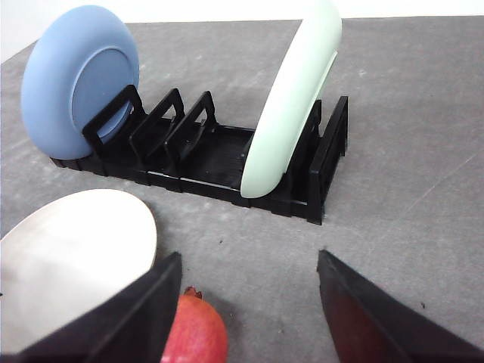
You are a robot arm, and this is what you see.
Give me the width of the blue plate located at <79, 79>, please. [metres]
0.110 m
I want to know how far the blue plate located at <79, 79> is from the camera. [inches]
15.3 in
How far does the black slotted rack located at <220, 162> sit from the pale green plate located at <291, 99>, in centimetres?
21.0 cm
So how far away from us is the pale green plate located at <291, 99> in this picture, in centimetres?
24.7 cm
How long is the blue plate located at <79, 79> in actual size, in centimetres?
18.0 cm
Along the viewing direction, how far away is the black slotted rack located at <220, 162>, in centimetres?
44.3 cm
